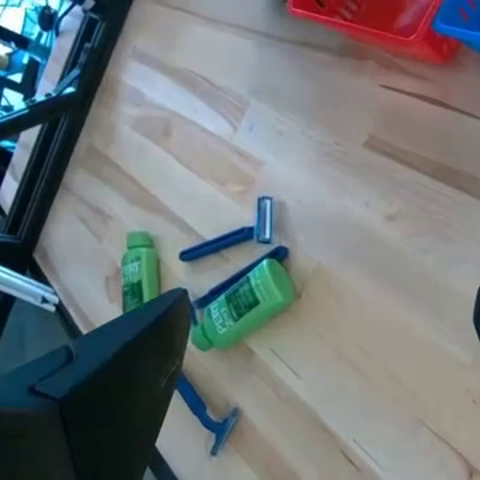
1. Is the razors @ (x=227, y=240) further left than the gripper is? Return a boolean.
True
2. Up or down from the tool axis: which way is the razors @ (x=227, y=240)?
Down
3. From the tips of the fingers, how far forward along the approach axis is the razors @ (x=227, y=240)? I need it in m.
0.245 metres
